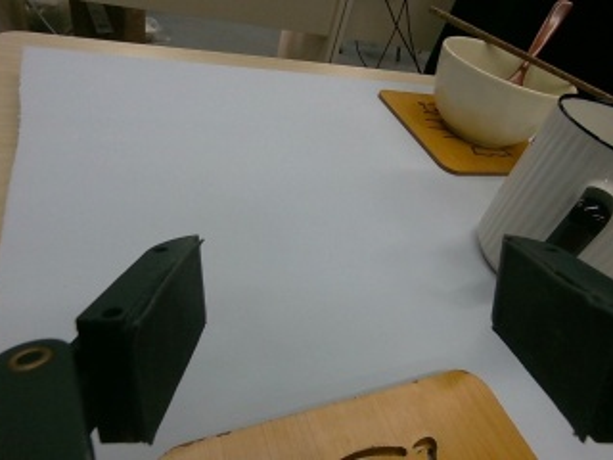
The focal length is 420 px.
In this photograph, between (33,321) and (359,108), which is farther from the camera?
(359,108)

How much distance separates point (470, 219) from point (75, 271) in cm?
24.2

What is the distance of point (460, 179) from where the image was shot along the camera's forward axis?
0.330 m

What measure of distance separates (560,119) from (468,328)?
0.378 ft

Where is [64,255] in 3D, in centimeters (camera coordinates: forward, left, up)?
(19.0, 11.0, -1.2)

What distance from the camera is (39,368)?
0.196 feet

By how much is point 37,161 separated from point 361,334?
0.199 meters

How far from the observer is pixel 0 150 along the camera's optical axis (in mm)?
259

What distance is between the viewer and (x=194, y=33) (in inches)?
87.60

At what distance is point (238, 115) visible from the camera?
321 mm

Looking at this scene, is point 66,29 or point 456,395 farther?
point 66,29

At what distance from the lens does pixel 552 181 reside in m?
0.207

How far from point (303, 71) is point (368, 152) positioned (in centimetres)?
17.6

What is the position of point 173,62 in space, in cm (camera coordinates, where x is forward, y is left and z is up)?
(36.5, 11.6, 14.7)

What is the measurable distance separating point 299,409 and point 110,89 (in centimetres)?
26.6

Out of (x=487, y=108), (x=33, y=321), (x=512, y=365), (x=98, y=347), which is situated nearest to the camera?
(x=98, y=347)

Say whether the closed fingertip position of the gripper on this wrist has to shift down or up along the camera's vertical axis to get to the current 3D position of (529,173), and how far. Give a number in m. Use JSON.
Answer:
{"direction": "up", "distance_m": 0.038}

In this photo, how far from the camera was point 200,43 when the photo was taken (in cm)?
216.7

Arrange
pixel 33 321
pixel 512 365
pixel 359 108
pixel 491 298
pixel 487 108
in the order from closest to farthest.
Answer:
pixel 33 321
pixel 512 365
pixel 491 298
pixel 487 108
pixel 359 108

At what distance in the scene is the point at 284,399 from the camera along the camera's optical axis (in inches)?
6.43

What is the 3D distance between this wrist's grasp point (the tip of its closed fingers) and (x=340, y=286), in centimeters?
10.3

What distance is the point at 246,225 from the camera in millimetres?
232

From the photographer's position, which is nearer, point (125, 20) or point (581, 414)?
point (581, 414)

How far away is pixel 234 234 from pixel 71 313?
0.279 ft

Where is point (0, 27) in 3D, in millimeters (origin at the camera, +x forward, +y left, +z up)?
(1373, 1001, 663)

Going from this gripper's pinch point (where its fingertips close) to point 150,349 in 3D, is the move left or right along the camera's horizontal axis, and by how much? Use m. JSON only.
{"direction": "left", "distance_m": 0.039}

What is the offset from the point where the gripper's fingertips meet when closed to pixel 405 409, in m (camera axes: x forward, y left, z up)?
(0.048, -0.027, -0.063)
